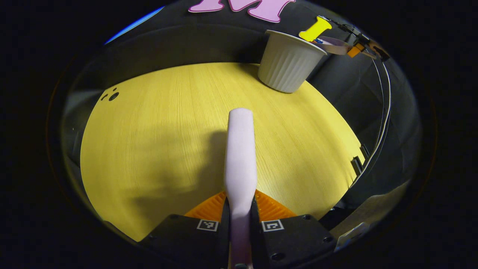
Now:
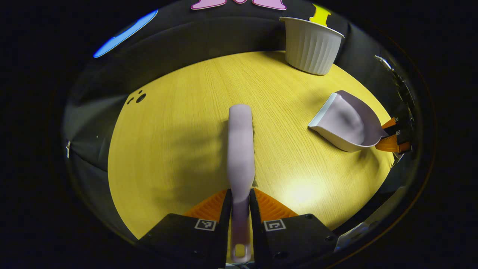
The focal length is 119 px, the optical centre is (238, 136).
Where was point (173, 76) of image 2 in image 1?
[147, 78]
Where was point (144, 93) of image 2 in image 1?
[117, 92]
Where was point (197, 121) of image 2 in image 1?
[160, 130]
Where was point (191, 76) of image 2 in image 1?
[162, 81]
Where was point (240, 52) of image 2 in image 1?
[216, 61]
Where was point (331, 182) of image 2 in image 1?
[284, 195]
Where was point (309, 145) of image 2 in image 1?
[262, 161]
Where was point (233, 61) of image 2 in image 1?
[205, 71]
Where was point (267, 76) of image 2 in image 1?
[233, 91]
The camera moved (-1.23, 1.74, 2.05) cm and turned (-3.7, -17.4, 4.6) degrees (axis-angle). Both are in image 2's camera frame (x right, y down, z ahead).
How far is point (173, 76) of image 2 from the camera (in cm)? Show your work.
In image 1: (147, 78)
Lens distortion: too large to triangulate
Depth by eye ~ 37.6 cm
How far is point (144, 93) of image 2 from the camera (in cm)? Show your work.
In image 1: (117, 92)
Lens distortion: too large to triangulate
Depth by eye ~ 34.5 cm
